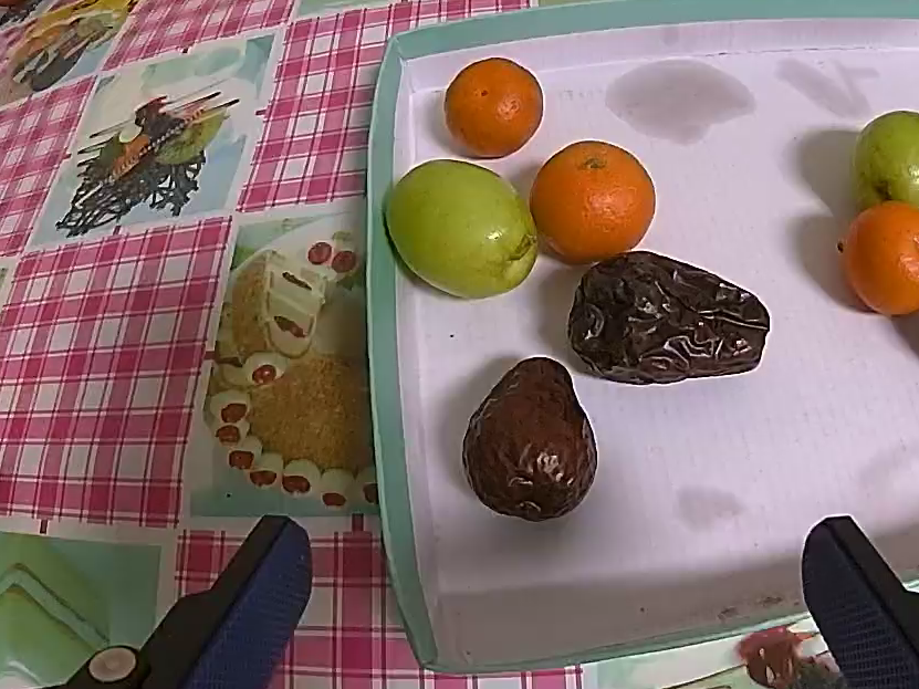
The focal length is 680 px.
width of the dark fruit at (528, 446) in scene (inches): 1.3
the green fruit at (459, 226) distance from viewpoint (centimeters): 19.5
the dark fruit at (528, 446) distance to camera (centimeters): 16.5
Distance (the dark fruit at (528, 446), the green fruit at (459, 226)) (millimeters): 69
